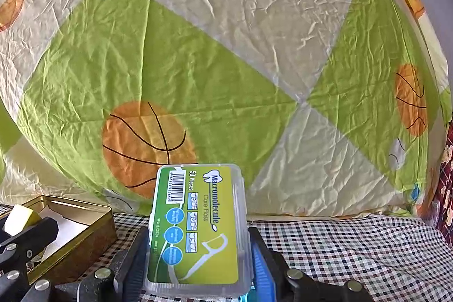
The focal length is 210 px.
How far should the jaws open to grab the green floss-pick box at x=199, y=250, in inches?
around 2.0 inches
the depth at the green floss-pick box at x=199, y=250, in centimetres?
around 9.7 centimetres
